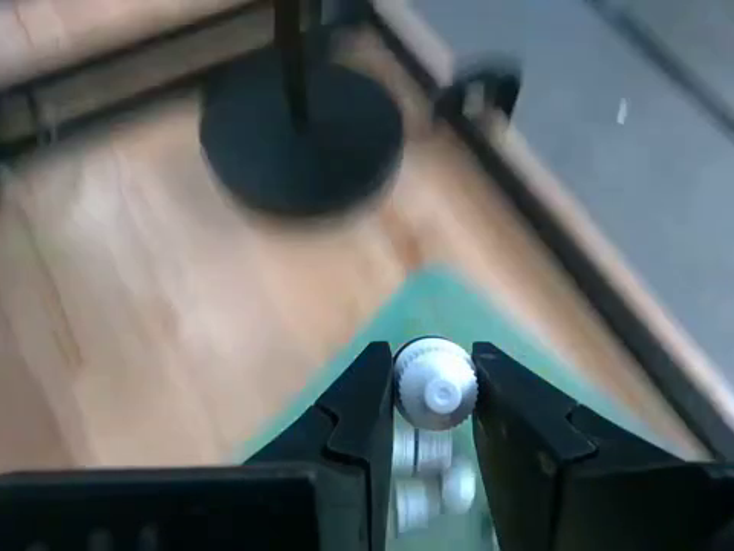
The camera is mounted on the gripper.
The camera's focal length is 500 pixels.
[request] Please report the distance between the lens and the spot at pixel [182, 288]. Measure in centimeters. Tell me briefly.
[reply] Measured from the camera, the spot at pixel [182, 288] is 34.4cm away.
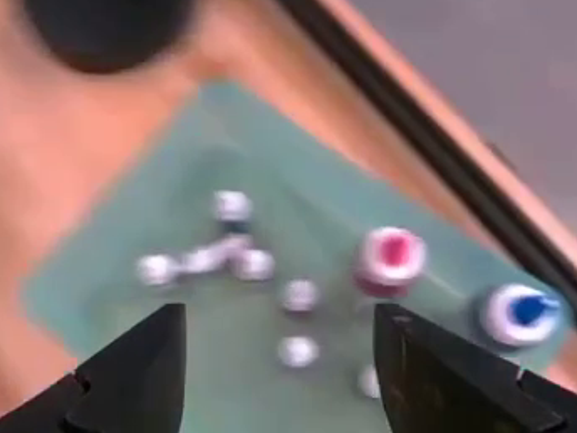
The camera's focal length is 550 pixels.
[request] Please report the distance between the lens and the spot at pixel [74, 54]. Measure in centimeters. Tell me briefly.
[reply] Measured from the camera, the spot at pixel [74, 54] is 39.9cm away.
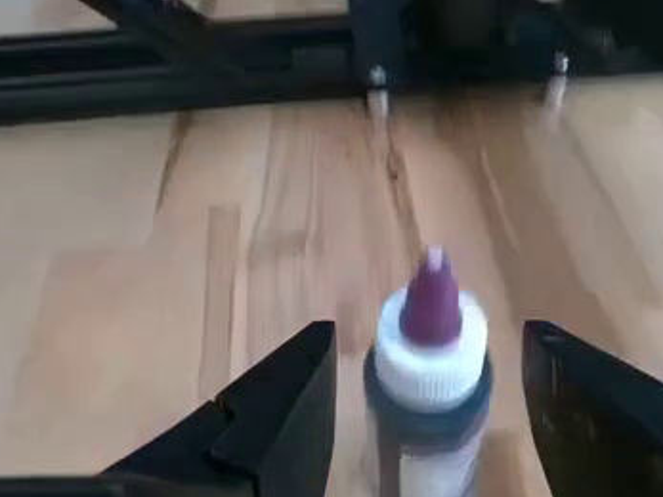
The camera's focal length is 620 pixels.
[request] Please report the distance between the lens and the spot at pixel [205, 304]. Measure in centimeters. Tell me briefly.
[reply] Measured from the camera, the spot at pixel [205, 304] is 27.4cm away.
